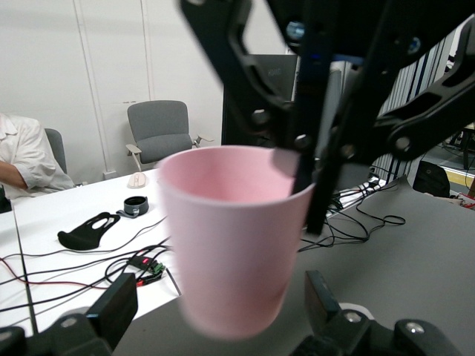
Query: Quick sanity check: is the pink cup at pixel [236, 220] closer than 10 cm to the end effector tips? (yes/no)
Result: yes
